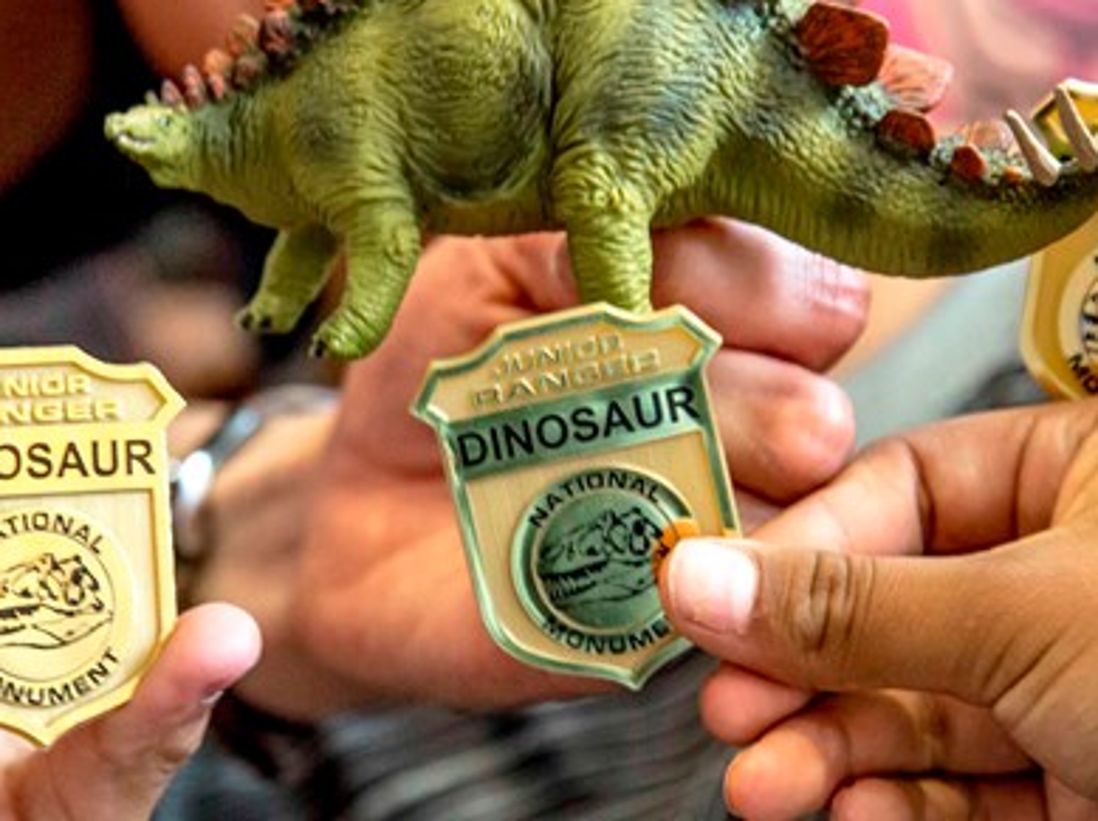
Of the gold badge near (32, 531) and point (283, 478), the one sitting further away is point (283, 478).
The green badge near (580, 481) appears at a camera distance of 0.453 metres.
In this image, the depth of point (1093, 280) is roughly 0.487 metres.
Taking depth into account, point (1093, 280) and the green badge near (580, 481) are 0.100 metres apart.
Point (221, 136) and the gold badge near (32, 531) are 0.076 metres apart.
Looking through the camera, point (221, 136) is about 0.482 metres away.
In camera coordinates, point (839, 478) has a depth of 0.505 metres.
